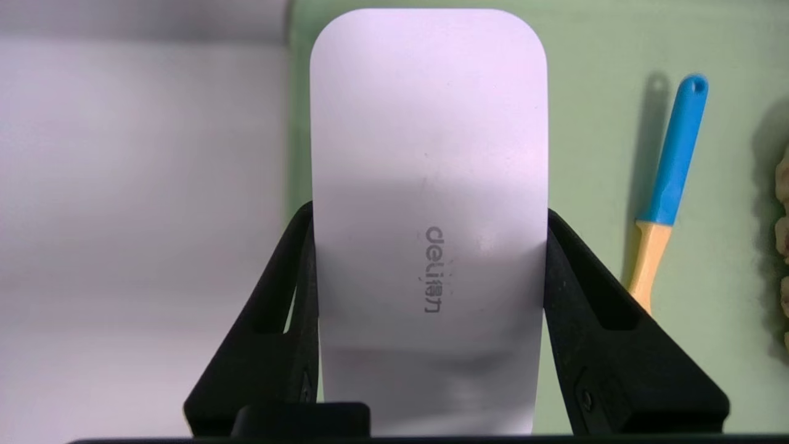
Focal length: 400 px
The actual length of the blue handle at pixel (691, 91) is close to 76 mm.
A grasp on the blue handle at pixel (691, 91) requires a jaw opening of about 14 mm.
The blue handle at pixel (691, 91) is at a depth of 196 mm.
